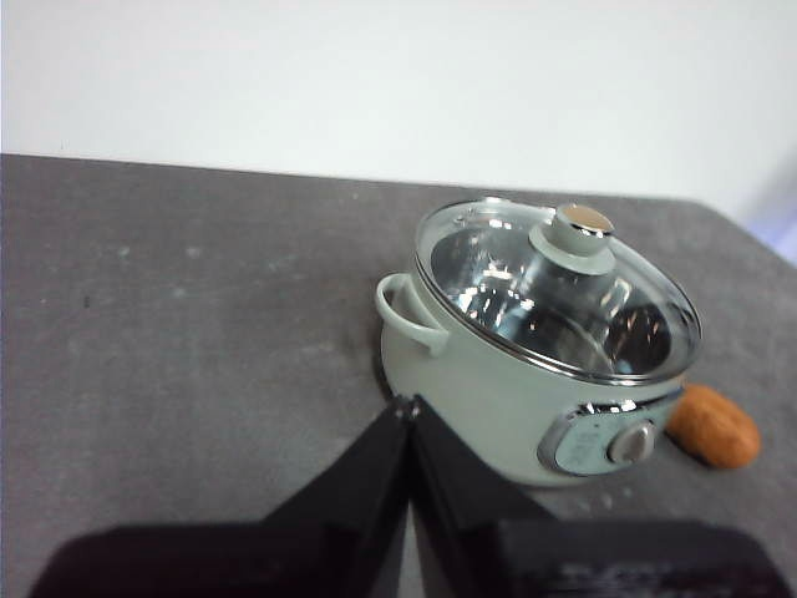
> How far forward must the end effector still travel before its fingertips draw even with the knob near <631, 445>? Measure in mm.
220
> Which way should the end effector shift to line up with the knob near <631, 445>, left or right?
right
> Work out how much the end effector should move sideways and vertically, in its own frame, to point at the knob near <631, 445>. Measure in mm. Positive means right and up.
[156, -161]
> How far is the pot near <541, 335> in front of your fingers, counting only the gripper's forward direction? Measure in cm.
39.7
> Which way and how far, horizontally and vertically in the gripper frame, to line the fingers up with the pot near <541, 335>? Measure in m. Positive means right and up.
[0.132, -0.157]
